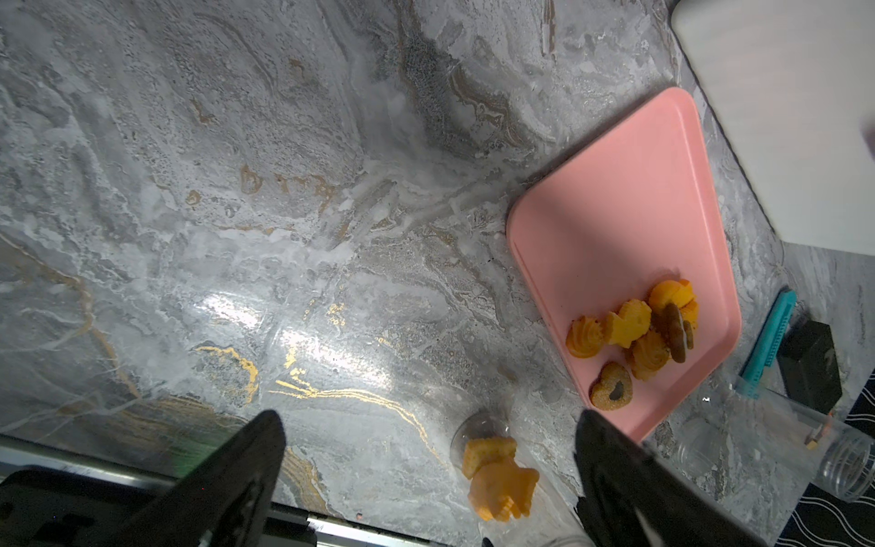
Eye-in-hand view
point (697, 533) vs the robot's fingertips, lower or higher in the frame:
lower
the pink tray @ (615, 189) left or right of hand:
right
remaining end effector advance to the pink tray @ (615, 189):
9 in
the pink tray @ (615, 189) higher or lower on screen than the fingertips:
higher
